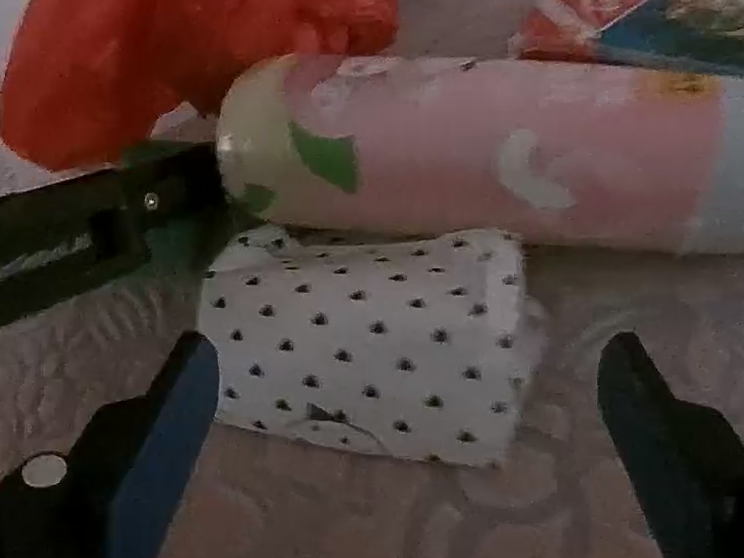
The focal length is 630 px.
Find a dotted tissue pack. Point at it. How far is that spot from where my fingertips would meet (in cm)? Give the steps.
Where the fingertips would meet: at (419, 363), depth: about 12.9 cm
Dotted tissue pack: at (365, 354), depth: about 14.5 cm
Ahead = object depth - fingertip depth = 14.5 - 12.9 = 1.6 cm
Right of the fingertips: about -1.3 cm
Down from the fingertips: about 0.2 cm
Total distance = sqrt(ahead^2 + right^2 + down^2) = sqrt(1.6^2 + (-1.3)^2 + 0.2^2) = 2.1 cm
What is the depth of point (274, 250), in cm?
17.3
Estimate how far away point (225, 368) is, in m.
0.157
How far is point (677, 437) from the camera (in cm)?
8.0
